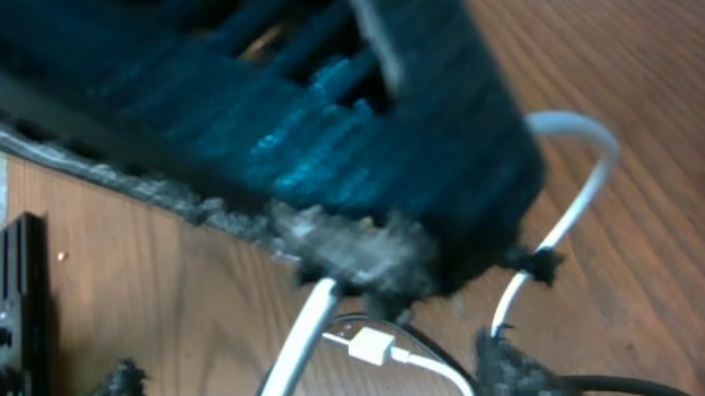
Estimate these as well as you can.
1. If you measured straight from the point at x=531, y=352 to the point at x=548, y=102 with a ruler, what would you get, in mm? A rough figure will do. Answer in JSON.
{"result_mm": 151}
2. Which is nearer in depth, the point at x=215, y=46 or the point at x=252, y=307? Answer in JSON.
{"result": "point at x=215, y=46"}
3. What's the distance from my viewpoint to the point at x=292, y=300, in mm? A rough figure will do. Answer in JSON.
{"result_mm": 339}
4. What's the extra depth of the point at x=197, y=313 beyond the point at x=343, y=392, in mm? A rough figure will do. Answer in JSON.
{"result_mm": 70}
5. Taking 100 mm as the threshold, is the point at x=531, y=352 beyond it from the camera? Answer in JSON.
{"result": true}
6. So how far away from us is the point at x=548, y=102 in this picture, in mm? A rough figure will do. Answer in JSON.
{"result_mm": 328}
